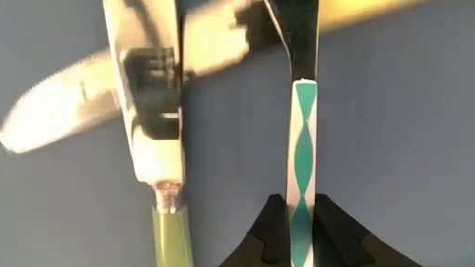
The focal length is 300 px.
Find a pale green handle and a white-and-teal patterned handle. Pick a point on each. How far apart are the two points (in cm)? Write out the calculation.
Pale green handle: at (170, 222), depth ~ 11.1 cm
White-and-teal patterned handle: at (303, 109), depth ~ 8.8 cm
Gap across the image ~ 6.0 cm
Depth gap = 11.1 - 8.8 = 2.3 cm
Total distance = sqrt(gap across the image**2 + depth gap**2) = sqrt(6.0**2 + 2.3**2) = 6.4 cm
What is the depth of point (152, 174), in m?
0.099
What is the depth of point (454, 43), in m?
0.092
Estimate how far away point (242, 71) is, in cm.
9.1
